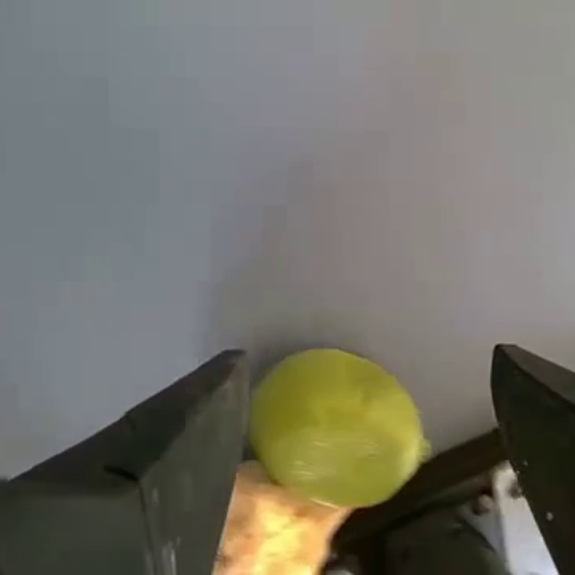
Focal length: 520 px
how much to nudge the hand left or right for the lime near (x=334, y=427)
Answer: left by 4 millimetres
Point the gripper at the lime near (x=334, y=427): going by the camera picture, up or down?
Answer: down
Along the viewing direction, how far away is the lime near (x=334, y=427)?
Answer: about 165 millimetres
